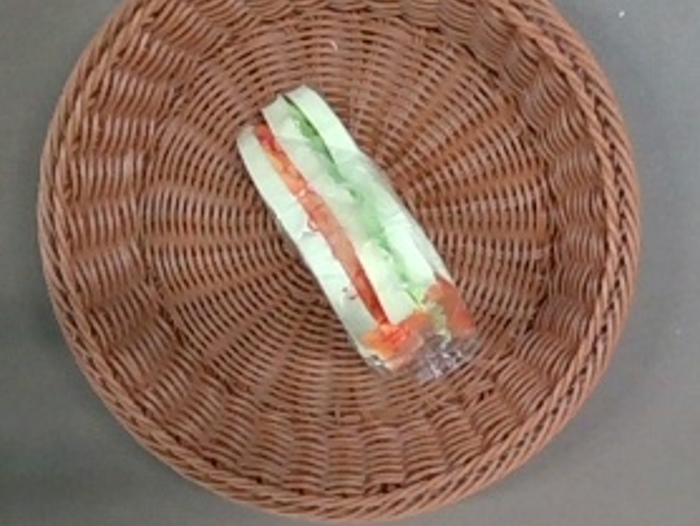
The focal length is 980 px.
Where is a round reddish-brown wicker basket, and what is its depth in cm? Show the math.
Location: (142, 398)
Endpoints: (39, 217), (638, 217)
Span in the image = 638 - 39 = 599 px
Real span ≈ 29.2 cm
Depth = focal length × real span / span in the image = 980 × 29.2 / 599 = 47.8 cm
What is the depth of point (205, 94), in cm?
50.2
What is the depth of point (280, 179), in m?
0.47
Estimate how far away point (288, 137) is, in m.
0.47
